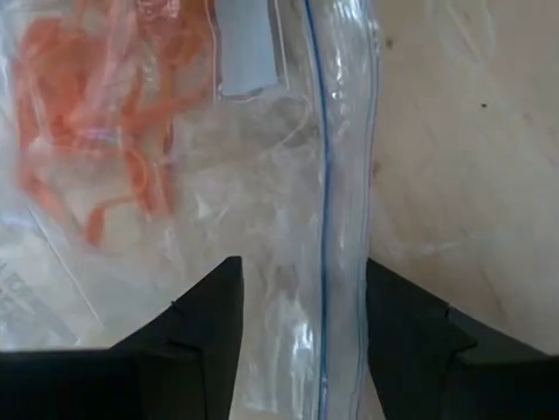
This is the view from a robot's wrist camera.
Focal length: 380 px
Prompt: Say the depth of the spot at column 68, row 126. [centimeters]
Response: I'd say 16.3cm.

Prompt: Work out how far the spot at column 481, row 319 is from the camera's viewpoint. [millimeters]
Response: Its depth is about 103mm.

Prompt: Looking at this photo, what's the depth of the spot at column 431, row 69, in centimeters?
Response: The spot at column 431, row 69 sits about 11.6cm away.

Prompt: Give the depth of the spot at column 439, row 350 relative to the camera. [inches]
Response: Looks like 2.6in.

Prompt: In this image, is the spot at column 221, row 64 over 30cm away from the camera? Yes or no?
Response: no

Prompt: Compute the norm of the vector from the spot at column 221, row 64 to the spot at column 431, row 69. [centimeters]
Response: It comes to 7.4cm.

